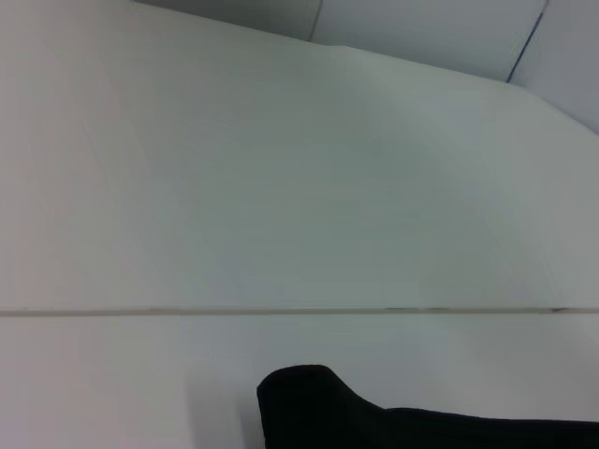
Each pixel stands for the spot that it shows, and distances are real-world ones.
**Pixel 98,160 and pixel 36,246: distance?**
~4 inches.

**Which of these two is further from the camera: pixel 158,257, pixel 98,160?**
Pixel 98,160.

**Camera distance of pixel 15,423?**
~8 inches.

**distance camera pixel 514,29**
~39 inches.

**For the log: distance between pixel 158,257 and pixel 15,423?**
~5 inches.

